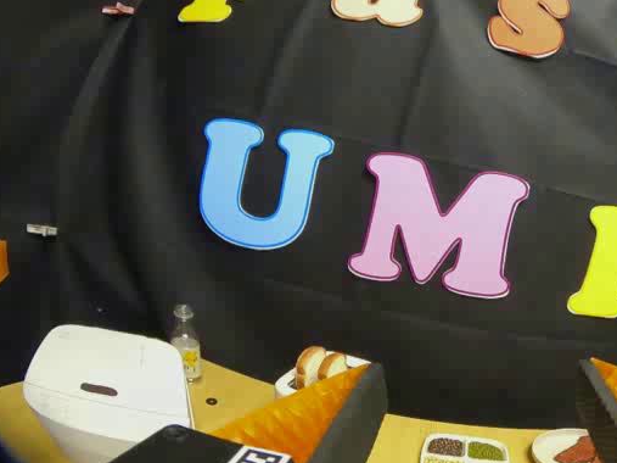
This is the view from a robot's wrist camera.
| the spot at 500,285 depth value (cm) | 77.3 |
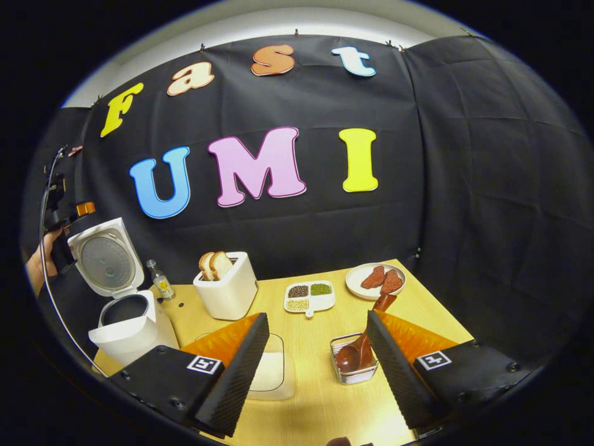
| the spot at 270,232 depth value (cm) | 80.1 |
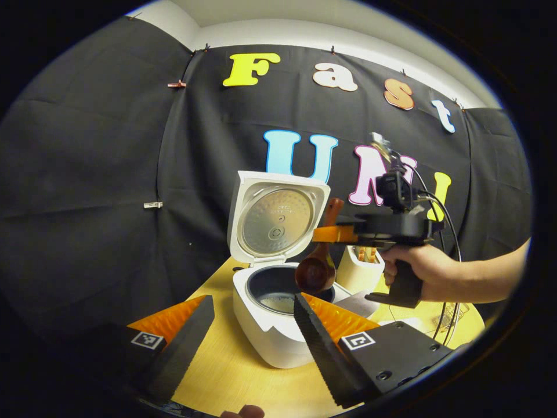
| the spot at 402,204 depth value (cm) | 25.5 |
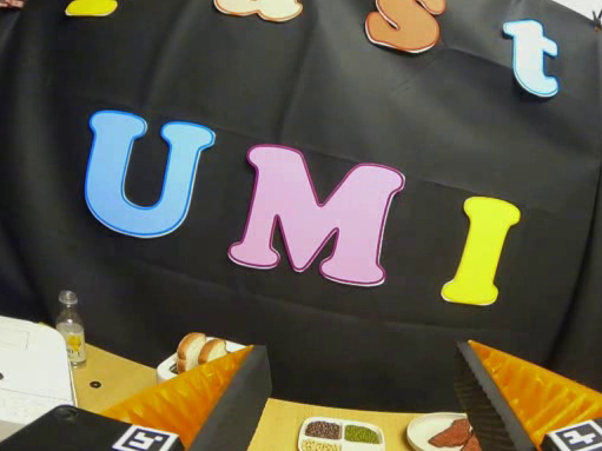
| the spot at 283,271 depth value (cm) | 85.2 |
